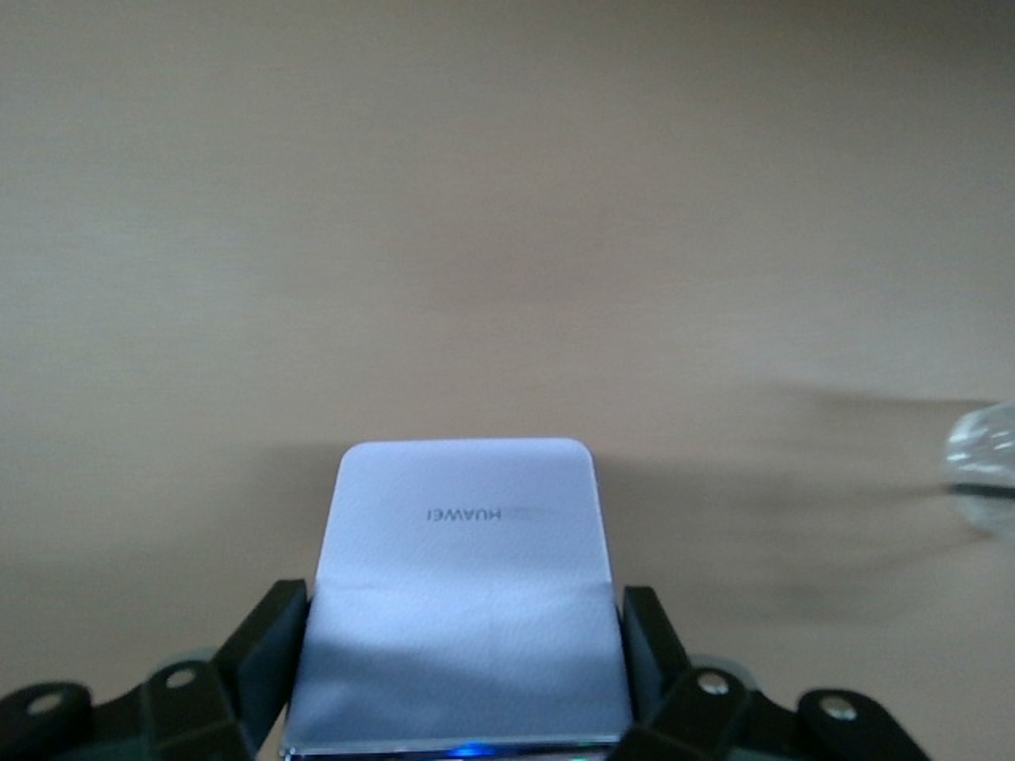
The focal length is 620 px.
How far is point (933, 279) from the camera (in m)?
0.281
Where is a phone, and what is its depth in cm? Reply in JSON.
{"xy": [463, 634], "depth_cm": 13.6}
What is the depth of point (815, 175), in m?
0.271
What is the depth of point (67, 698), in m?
0.104
